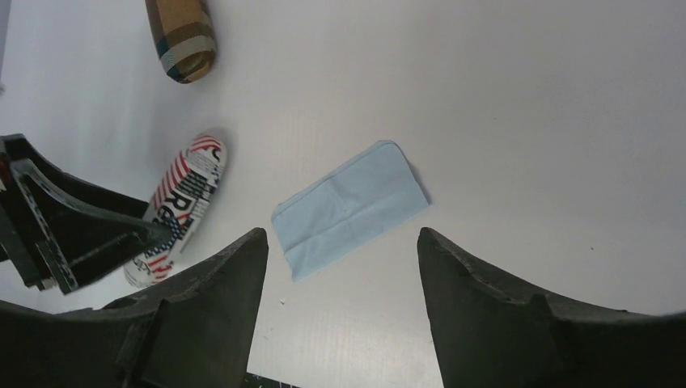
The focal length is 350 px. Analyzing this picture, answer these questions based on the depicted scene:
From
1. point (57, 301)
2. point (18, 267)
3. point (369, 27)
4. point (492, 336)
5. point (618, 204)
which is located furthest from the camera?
point (57, 301)

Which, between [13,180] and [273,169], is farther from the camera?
[273,169]

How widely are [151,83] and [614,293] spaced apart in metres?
0.489

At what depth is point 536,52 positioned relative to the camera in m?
0.246

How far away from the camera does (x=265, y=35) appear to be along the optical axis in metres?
0.349

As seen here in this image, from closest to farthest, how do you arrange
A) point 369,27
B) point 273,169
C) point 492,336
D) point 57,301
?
point 492,336, point 369,27, point 273,169, point 57,301

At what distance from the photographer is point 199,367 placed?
7.9 centimetres

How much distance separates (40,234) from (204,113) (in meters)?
0.187

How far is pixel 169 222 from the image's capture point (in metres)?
0.320

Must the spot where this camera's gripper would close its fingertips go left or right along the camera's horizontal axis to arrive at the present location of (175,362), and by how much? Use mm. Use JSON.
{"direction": "left", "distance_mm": 32}

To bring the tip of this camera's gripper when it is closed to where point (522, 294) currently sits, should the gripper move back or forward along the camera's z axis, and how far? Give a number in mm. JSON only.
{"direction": "back", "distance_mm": 71}

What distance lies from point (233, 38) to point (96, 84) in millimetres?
236

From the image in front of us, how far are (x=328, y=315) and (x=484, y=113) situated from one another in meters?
0.203

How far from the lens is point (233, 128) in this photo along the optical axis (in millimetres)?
355

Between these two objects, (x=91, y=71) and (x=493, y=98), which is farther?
(x=91, y=71)

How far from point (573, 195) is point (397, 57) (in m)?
0.168

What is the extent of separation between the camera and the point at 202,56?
353 mm

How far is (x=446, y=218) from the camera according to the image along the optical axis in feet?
0.855

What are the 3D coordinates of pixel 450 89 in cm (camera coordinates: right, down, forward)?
(8.1, -8.1, 26.9)

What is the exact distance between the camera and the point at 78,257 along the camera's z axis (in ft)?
0.848

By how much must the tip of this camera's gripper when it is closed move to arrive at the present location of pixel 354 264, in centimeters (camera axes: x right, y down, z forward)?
(0.9, 4.1, 13.8)

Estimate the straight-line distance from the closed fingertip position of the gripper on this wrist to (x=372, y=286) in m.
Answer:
0.143

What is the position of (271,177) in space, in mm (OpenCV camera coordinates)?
(-71, -16, 330)

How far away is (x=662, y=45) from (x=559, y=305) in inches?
9.55

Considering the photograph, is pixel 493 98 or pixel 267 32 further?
pixel 267 32

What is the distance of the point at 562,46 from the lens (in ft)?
0.785

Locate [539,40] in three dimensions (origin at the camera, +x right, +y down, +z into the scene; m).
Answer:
(0.138, -0.110, 0.245)
